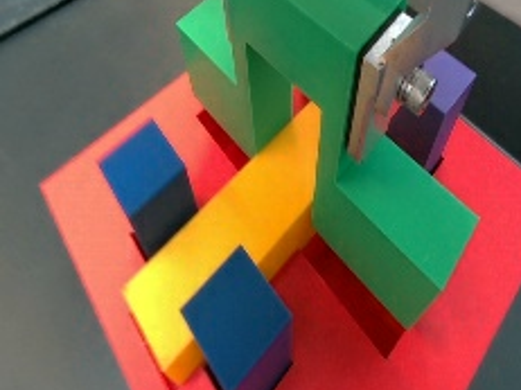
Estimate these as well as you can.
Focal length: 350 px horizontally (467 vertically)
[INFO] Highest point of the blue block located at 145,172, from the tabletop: 0.108 m.
